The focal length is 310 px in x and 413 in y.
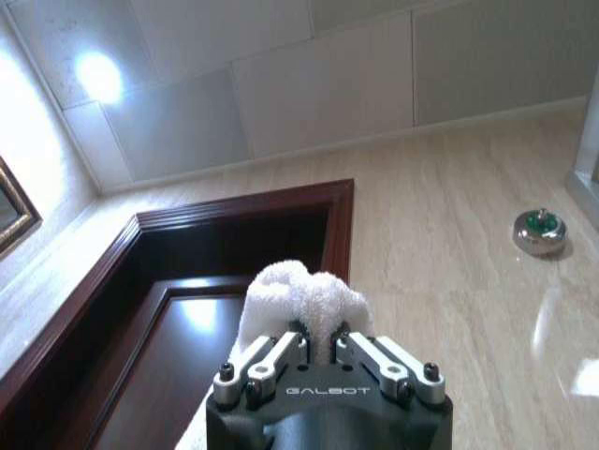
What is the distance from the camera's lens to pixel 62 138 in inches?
52.20

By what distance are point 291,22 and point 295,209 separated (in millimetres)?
468

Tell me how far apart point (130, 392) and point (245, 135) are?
29.85 inches

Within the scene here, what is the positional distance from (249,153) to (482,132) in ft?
2.729

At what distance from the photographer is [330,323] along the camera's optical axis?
0.186m

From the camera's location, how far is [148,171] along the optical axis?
1.361 meters

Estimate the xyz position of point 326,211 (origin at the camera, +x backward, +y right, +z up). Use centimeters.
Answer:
(-91.8, 6.7, 4.3)

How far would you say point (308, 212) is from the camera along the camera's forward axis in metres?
0.927

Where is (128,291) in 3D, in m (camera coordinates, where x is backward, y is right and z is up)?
(-1.014, -0.586, -0.152)

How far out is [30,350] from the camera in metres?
0.763

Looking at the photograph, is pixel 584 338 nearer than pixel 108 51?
Yes

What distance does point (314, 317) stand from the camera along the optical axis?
0.186 m

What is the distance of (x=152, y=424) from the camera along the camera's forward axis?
0.709 metres

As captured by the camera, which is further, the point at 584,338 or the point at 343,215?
the point at 343,215

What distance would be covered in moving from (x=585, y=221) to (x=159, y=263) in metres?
1.220

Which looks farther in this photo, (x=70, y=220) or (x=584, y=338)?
(x=70, y=220)

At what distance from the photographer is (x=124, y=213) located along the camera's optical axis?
1270 mm
